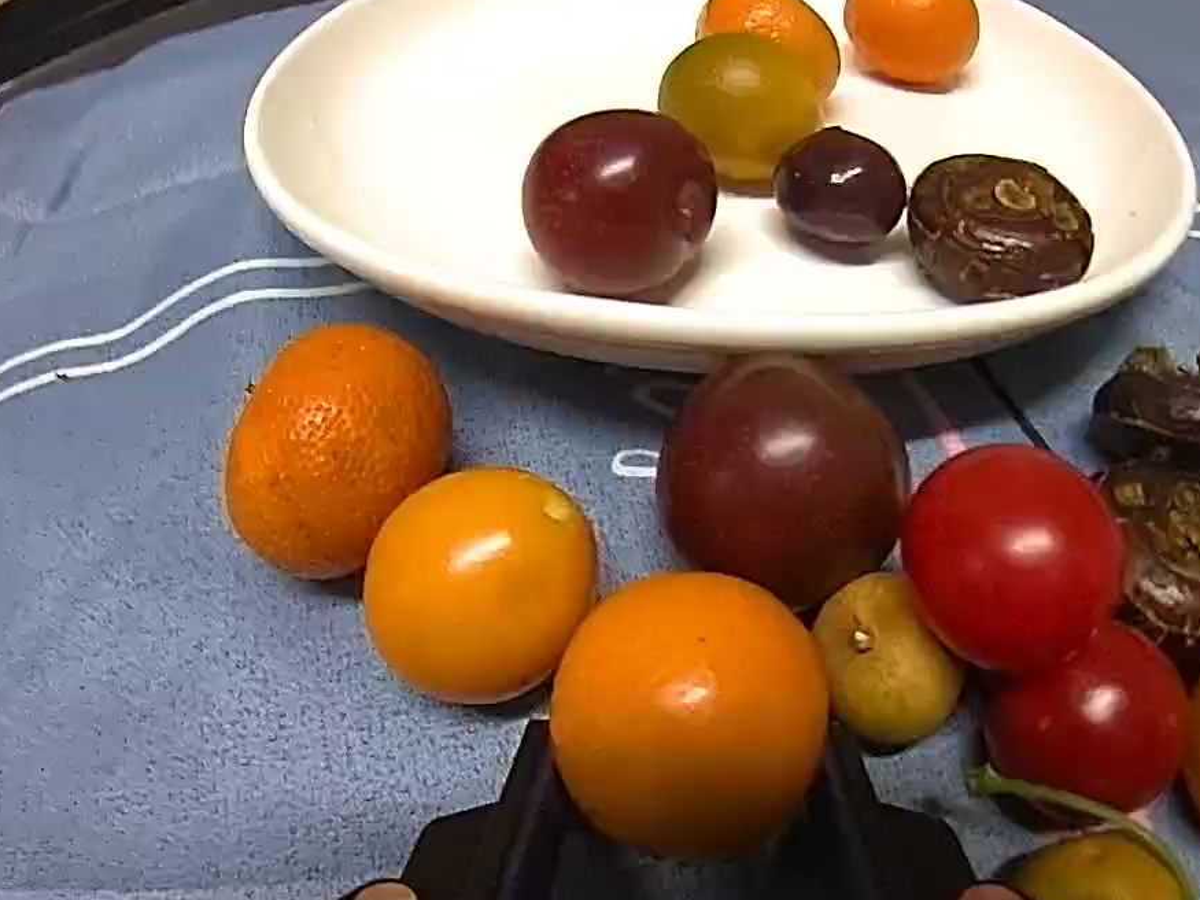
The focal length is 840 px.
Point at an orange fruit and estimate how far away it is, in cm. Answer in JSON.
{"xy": [690, 705], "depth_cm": 9.9}
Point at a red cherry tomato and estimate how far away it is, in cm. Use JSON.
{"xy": [1010, 545], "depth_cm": 9.7}
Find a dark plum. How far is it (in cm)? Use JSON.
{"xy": [621, 191], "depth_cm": 14.6}
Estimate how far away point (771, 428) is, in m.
0.118
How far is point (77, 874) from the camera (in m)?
0.108
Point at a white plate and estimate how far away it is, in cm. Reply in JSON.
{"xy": [392, 129], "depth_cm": 21.1}
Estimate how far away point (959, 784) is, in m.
0.123
